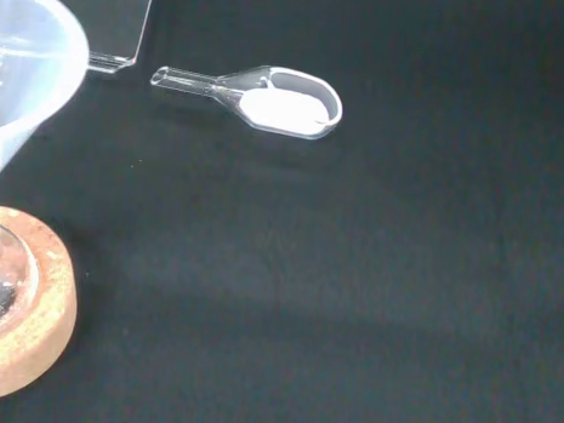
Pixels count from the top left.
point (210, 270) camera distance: 14.2 inches
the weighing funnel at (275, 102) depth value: 16.1 inches
